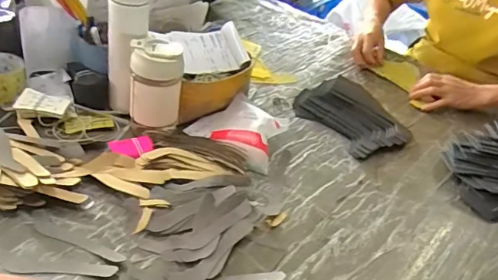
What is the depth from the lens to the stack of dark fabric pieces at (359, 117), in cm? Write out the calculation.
Opposite edges: (316, 85), (401, 147)
Real size across the view ≈ 20.5 cm
Size in the image = √((401 - 316)² + (147 - 85)²) = 105 px
Focal length ≈ 470 px
Depth = focal length × real size / size in the image = 470 × 20.5 / 105 = 91.8 cm
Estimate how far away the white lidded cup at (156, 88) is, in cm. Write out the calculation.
Opposite edges: (159, 38), (151, 127)
Real size across the view ≈ 14.6 cm
Size in the image = √((159 - 151)² + (127 - 38)²) = 89 px
Depth = focal length × real size / size in the image = 470 × 14.6 / 89 = 77.1 cm
